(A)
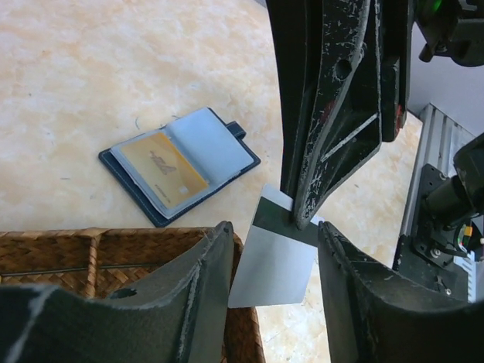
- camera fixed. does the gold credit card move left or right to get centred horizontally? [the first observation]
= right
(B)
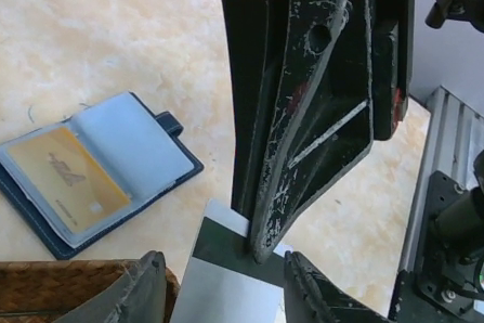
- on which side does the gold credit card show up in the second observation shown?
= left
